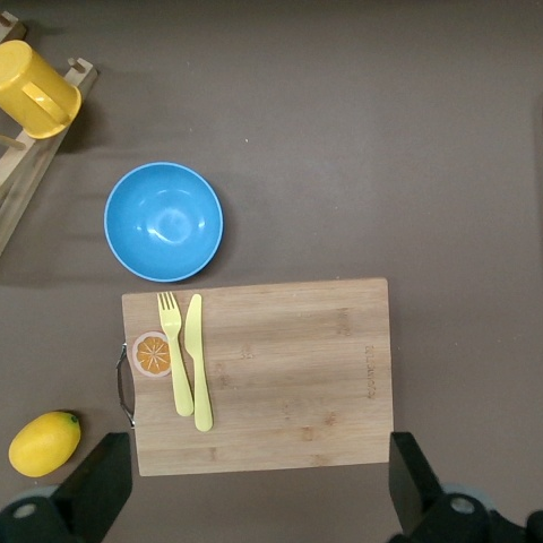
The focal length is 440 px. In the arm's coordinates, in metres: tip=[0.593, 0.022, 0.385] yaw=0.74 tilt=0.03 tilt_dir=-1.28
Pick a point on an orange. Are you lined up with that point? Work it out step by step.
Orange: at (151, 350)
Spot straight below the gripper: (284, 292)
Gap right in the picture ≈ -0.167 m
Gap up in the picture ≈ -0.069 m
Picture right, in the arm's axes = (cos(yaw), sin(yaw)) = (cos(0.74), sin(0.74)) = (0.738, 0.674)
Picture up, in the arm's axes = (-sin(yaw), cos(yaw)) = (-0.674, 0.738)
Move = gap right * picture right + gap up * picture up = -0.167 * (0.738, 0.674) + (-0.069) * (-0.674, 0.738) = (-0.077, -0.163) m
New position = tip + move = (0.593, 0.022) + (-0.077, -0.163) = (0.516, -0.141) m
Length of the move = sqrt((-0.077)^2 + (-0.163)^2) = 0.180 m
Lined up (within 0.02 m)? 0.180 >= 0.02, so no
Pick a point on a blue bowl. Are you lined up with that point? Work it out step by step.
Blue bowl: at (163, 212)
Spot straight below the gripper: (284, 292)
Gap right in the picture ≈ -0.145 m
Gap up in the picture ≈ 0.100 m
Picture right, in the arm's axes = (cos(yaw), sin(yaw)) = (cos(0.74), sin(0.74)) = (0.738, 0.674)
Picture up, in the arm's axes = (-sin(yaw), cos(yaw)) = (-0.674, 0.738)
Move = gap right * picture right + gap up * picture up = -0.145 * (0.738, 0.674) + 0.100 * (-0.674, 0.738) = (-0.174, -0.024) m
New position = tip + move = (0.593, 0.022) + (-0.174, -0.024) = (0.419, -0.002) m
Length of the move = sqrt((-0.174)^2 + (-0.024)^2) = 0.176 m
Lined up (within 0.02 m)? 0.176 >= 0.02, so no
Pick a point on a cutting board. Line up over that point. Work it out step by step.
Cutting board: at (299, 351)
Spot straight below the gripper: (284, 292)
Gap right in the picture ≈ 0.017 m
Gap up in the picture ≈ -0.074 m
Picture right, in the arm's axes = (cos(yaw), sin(yaw)) = (cos(0.74), sin(0.74)) = (0.738, 0.674)
Picture up, in the arm's axes = (-sin(yaw), cos(yaw)) = (-0.674, 0.738)
Move = gap right * picture right + gap up * picture up = 0.017 * (0.738, 0.674) + (-0.074) * (-0.674, 0.738) = (0.062, -0.043) m
New position = tip + move = (0.593, 0.022) + (0.062, -0.043) = (0.655, -0.021) m
Length of the move = sqrt(0.062^2 + (-0.043)^2) = 0.075 m
Lined up already (within 0.02 m)? 0.075 >= 0.02, so no
